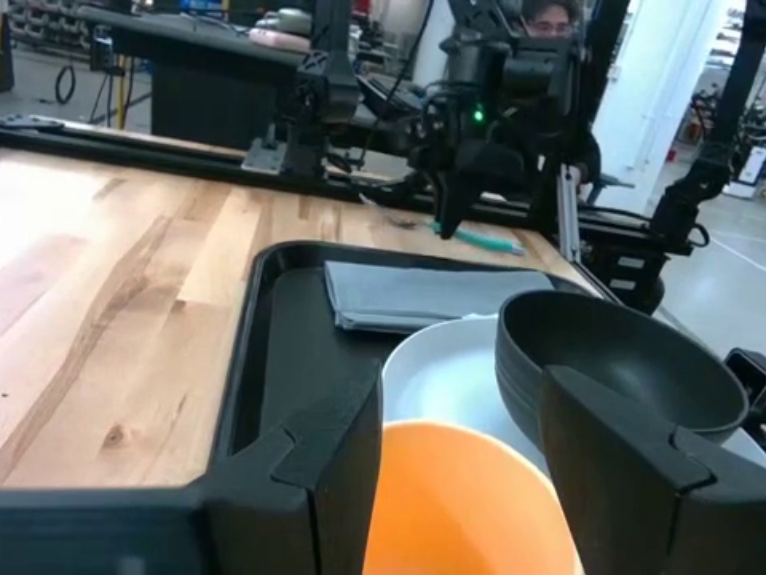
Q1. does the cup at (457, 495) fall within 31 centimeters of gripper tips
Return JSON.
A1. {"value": true}

